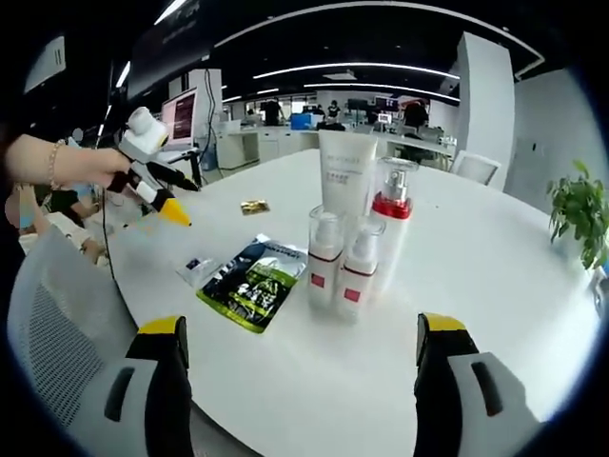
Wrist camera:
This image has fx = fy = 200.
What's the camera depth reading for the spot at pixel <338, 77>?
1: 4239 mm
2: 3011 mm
1
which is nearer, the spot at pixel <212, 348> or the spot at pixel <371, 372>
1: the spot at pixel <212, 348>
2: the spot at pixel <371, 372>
2
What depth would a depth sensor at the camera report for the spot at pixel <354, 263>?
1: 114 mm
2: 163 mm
2
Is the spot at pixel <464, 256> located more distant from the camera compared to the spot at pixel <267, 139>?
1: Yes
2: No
2
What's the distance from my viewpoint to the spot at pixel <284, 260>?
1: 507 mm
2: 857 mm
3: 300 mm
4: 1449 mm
3
